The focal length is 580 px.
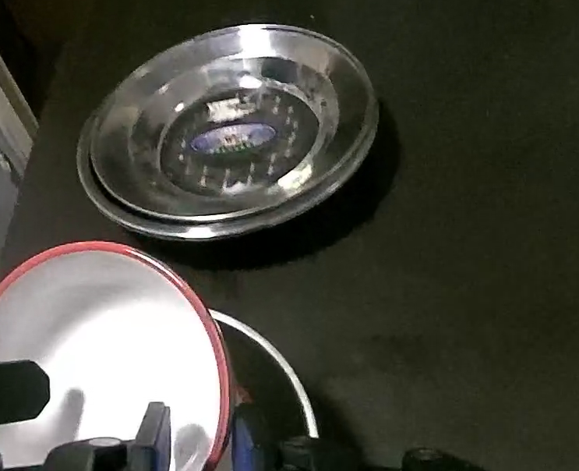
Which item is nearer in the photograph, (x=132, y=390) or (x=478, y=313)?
(x=132, y=390)

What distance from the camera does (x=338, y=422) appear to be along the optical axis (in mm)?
235

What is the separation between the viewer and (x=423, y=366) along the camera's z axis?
0.246 metres

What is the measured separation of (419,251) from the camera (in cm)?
28.4

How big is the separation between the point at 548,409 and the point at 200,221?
0.592 ft

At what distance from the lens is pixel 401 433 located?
0.750ft

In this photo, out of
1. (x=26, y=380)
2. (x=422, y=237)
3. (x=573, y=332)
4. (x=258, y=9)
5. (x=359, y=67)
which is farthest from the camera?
(x=258, y=9)

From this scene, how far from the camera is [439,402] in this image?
0.235 meters

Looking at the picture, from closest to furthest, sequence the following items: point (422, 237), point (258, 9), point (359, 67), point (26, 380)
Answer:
point (26, 380) → point (422, 237) → point (359, 67) → point (258, 9)

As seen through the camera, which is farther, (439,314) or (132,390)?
(439,314)

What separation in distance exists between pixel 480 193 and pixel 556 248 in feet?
0.169

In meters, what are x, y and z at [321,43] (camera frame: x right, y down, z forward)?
(0.022, -0.117, 0.341)

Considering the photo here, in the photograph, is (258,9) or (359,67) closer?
(359,67)

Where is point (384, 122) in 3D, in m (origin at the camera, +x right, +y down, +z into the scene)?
(0.058, -0.068, 0.343)

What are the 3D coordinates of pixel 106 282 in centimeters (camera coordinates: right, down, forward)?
(-5.4, 1.4, 16.6)

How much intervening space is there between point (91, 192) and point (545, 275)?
0.237 m

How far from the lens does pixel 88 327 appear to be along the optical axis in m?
0.173

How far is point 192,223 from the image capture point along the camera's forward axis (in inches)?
10.69

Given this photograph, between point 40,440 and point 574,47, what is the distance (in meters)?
0.412

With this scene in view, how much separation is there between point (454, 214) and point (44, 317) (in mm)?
209

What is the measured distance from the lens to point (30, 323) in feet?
0.546

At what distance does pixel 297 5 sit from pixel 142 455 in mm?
410

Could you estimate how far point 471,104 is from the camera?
1.129ft
